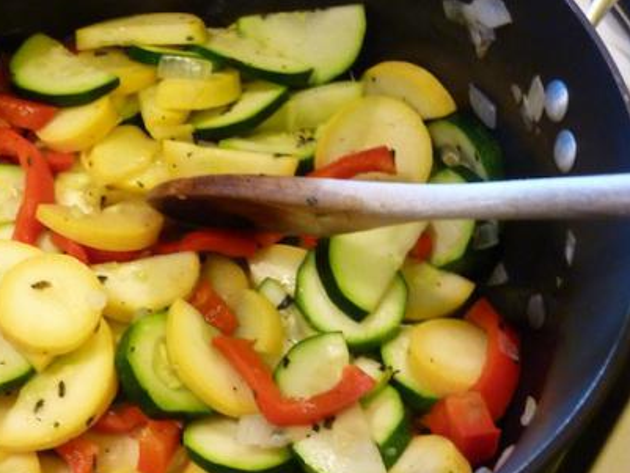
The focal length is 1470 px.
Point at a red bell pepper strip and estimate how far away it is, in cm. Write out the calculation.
Location: (280, 401)
Opposite edges: (212, 344), (347, 406)
Span in the image = √((347 - 212)² + (406 - 344)²) = 149 px
True span ≈ 4.8 cm
Depth = focal length × true span / span in the image = 1470 × 4.8 / 149 = 47.4 cm
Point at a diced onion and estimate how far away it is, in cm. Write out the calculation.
Location: (478, 19)
Opposite edges: (442, 0), (498, 27)
Span in the image = √((498 - 442)² + (27 - 0)²) = 62 px
True span ≈ 2.2 cm
Depth = focal length × true span / span in the image = 1470 × 2.2 / 62 = 52.2 cm
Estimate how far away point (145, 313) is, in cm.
50.8
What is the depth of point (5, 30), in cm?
58.4
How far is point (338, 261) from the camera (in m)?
0.506
